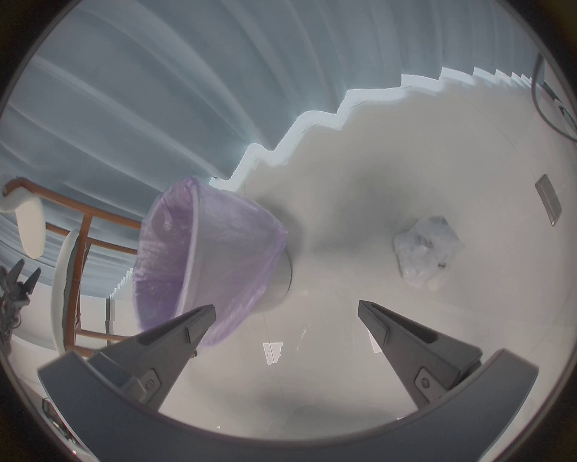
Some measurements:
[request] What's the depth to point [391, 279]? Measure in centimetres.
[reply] 23.9cm
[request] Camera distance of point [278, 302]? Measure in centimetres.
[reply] 32.7cm
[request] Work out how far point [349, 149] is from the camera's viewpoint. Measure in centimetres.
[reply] 35.7cm
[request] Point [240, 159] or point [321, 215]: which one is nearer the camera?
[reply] point [321, 215]
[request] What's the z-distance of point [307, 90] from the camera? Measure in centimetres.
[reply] 34.4cm
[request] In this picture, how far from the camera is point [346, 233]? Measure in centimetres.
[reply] 30.4cm
